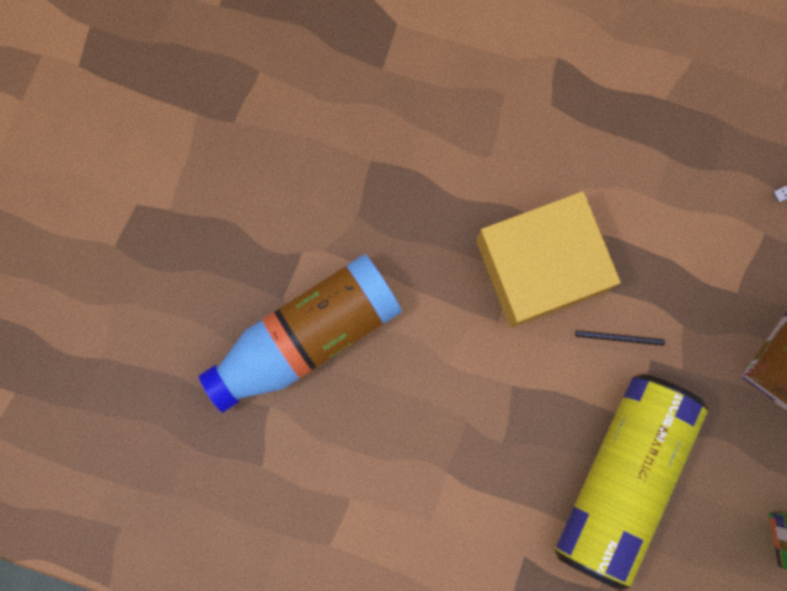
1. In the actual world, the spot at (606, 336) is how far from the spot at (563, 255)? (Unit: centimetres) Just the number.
7
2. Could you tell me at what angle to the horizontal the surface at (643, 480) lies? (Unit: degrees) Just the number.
3
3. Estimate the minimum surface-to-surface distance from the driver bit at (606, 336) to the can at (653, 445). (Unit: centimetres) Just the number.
3
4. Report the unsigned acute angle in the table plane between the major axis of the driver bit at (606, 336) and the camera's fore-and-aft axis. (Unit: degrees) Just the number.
81
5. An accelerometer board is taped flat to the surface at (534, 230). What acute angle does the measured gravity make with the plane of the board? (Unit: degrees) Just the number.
90
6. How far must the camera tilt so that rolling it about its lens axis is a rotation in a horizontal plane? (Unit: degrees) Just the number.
7
